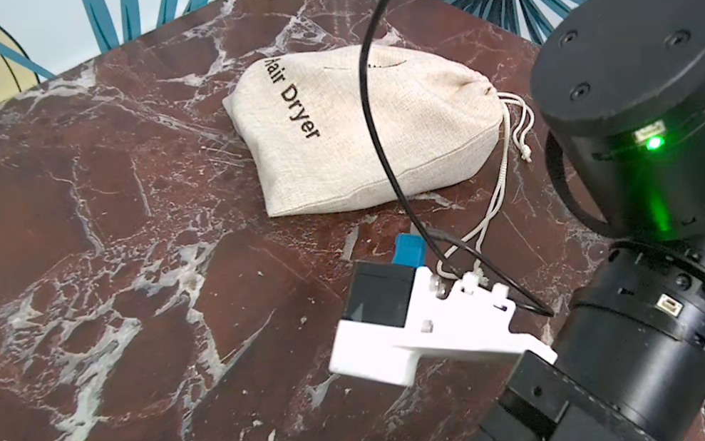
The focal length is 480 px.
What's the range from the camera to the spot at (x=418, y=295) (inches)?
The spot at (x=418, y=295) sits 7.6 inches from the camera.
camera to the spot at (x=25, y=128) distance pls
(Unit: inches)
The estimated depth of the spot at (x=25, y=128) from the camera is 19.2 inches.
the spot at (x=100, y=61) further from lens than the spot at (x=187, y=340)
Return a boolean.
True
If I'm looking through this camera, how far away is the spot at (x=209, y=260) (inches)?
The camera sees the spot at (x=209, y=260) at a depth of 15.3 inches.
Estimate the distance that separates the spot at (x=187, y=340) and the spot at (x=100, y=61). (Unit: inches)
The distance of the spot at (x=187, y=340) from the spot at (x=100, y=61) is about 12.9 inches.
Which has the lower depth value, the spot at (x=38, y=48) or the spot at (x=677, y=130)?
In the comparison between the spot at (x=38, y=48) and the spot at (x=677, y=130), the closer to the camera is the spot at (x=677, y=130).
